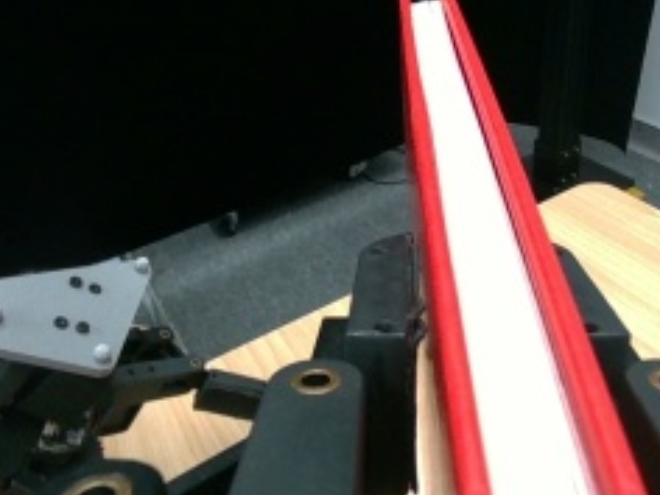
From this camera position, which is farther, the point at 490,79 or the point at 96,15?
the point at 490,79

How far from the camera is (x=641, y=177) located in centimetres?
158.9

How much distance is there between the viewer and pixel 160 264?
5.357ft

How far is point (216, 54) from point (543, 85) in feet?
2.612

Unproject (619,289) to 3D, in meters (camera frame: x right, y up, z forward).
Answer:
(0.216, -0.031, 0.428)

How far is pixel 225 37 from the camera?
4.252 ft

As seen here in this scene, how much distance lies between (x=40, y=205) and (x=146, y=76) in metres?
0.338

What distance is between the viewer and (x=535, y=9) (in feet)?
4.641

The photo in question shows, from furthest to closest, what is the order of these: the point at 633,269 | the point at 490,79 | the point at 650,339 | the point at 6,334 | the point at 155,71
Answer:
the point at 490,79 > the point at 155,71 > the point at 633,269 > the point at 650,339 > the point at 6,334

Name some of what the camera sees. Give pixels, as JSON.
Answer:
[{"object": "white page block", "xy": [476, 191]}]

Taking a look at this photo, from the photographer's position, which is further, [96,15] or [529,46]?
[529,46]

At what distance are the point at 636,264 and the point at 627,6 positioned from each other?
106.4 cm

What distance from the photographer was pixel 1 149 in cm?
121.0

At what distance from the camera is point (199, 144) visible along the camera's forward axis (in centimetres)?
140.6

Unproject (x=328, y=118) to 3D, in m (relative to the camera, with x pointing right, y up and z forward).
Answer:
(0.002, 0.325, 1.547)

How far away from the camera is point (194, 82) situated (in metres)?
1.317

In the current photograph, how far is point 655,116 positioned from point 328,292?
1.067 m

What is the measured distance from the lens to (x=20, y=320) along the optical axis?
0.215 meters
